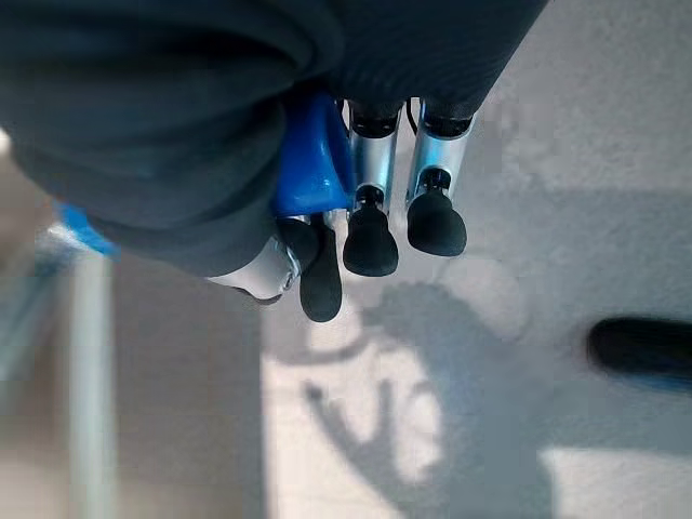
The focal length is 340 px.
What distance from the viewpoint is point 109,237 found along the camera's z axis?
67 millimetres

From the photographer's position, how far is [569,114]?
1.295ft

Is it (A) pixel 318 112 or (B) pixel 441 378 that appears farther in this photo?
(B) pixel 441 378

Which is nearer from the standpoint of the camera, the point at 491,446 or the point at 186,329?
the point at 491,446

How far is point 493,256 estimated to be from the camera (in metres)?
0.410

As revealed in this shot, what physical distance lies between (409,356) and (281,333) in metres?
0.177

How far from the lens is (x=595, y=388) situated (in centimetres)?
37.6

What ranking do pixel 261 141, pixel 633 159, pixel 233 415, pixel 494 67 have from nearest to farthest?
pixel 261 141 → pixel 494 67 → pixel 633 159 → pixel 233 415

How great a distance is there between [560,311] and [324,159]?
406 millimetres

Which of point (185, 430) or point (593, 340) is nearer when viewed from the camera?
point (593, 340)

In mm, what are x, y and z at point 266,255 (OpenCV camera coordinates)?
(-16, -5, 88)

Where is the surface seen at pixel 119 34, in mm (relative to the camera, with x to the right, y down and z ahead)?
(-24, -27, 38)

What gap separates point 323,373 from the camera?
45.7 cm

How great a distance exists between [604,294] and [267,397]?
433 mm

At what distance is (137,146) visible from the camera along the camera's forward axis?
4.7 centimetres

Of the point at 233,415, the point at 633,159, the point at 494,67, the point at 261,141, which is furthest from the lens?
the point at 233,415

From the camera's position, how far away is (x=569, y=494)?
1.229ft

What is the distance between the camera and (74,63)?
0.038 metres

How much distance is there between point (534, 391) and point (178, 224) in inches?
17.47

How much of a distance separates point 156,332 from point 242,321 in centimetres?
16.0

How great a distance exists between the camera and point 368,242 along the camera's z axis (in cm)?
12.0

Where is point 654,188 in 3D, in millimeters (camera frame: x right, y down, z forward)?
(352, -94, 370)

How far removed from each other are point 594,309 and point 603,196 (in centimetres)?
12.7
